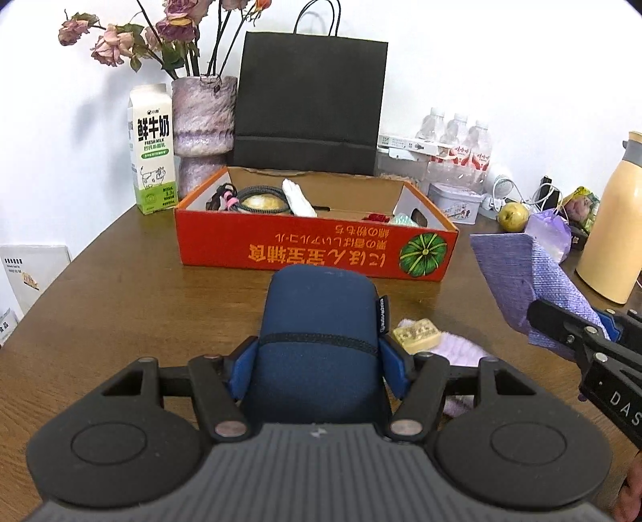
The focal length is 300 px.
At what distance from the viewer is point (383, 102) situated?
0.56 metres

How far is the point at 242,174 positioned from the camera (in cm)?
49.9

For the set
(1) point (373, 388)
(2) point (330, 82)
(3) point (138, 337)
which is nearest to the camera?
(1) point (373, 388)

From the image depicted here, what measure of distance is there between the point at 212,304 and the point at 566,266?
634 mm

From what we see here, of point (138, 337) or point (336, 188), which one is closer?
point (138, 337)

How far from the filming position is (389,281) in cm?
34.8

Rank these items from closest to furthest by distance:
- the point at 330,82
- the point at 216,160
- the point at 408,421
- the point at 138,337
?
the point at 408,421 < the point at 138,337 < the point at 330,82 < the point at 216,160

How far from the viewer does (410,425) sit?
61 mm

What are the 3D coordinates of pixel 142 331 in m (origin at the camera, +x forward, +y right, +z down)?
(0.237, -0.162, 0.058)

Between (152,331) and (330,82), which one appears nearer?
(152,331)

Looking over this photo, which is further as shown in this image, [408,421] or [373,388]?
[373,388]

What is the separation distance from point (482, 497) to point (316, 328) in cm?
11.2

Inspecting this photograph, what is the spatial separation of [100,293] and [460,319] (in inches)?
15.84

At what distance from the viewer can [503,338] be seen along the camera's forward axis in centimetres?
27.0

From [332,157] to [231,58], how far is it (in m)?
0.32

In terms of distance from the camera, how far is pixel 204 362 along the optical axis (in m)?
0.10

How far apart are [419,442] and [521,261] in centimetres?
16.3

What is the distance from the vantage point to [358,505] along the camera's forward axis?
0.04 metres

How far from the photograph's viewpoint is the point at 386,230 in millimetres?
316

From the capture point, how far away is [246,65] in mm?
417

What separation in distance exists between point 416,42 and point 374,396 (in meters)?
0.68

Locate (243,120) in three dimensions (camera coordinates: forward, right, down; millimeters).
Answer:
(465, -132, -257)

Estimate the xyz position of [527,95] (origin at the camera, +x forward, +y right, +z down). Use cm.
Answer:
(54.0, 54.0, -44.7)
